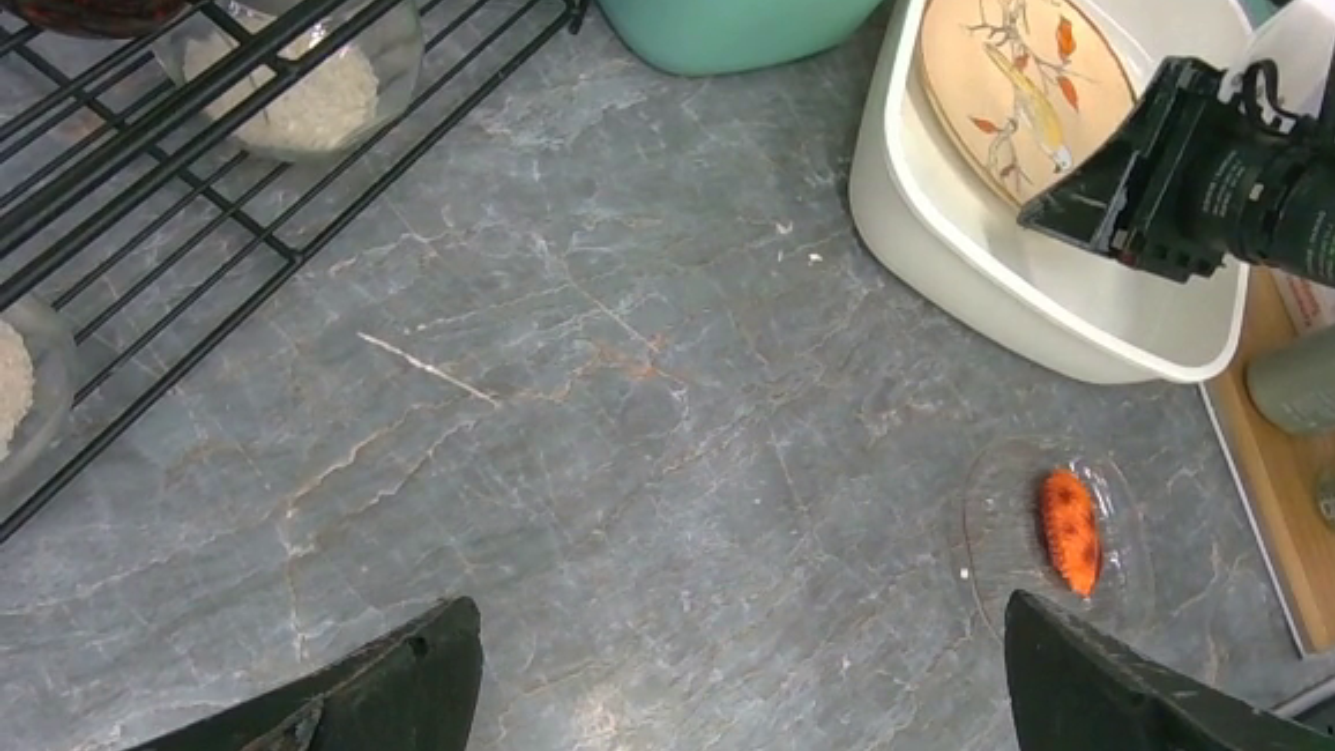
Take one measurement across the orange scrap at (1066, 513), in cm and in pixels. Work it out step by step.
Real span ≈ 7.7 cm
Opposite edges: (1058, 469), (1082, 594)
Span in pixels = √((1082 − 1058)² + (594 − 469)²) = 127 px
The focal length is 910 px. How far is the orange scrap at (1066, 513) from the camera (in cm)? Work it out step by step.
Depth = focal length × real span / span in pixels = 910 × 7.7 / 127 = 55.2 cm
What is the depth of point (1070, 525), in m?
0.54
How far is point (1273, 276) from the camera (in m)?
0.71
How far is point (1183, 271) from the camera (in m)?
0.49
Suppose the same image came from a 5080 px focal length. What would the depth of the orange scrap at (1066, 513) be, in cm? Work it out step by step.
Depth = focal length × real span / span in pixels = 5080 × 7.7 / 127 = 308.0 cm
